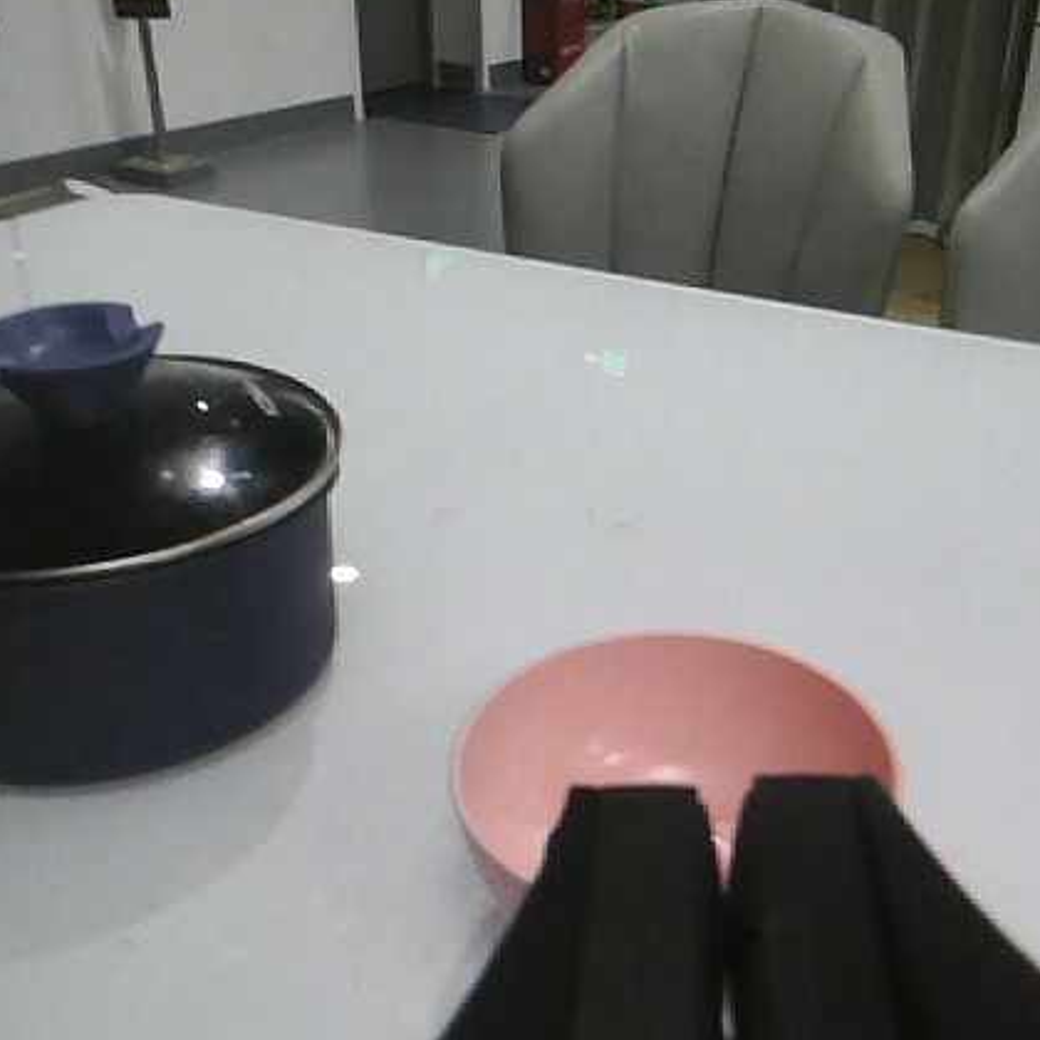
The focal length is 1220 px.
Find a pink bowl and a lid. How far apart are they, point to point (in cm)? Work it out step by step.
Pink bowl: pixel (706, 714), depth ≈ 43.0 cm
Lid: pixel (221, 449), depth ≈ 45.2 cm
Offset in the image plane ≈ 20.3 cm
Depth offset = 45.2 - 43.0 = 2.2 cm
Distance = √(offset in the image plane² + depth offset²) = √(20.3² + 2.2²) = 20.4 cm
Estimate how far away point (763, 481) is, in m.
0.675
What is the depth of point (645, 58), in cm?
143.6
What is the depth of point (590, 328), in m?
0.879
